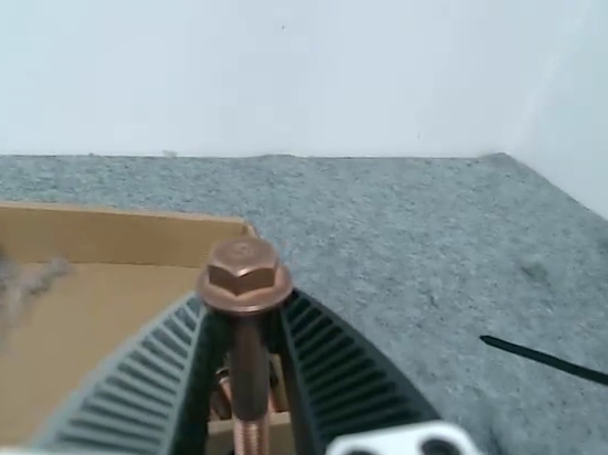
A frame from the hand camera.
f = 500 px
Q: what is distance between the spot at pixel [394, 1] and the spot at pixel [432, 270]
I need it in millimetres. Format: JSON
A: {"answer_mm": 275}
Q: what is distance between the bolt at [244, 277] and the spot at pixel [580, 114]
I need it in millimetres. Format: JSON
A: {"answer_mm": 691}
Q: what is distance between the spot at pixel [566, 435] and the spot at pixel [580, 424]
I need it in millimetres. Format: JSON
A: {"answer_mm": 20}
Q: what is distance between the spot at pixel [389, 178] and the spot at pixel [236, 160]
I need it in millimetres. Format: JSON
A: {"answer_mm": 178}
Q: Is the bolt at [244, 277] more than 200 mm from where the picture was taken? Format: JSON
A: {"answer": false}
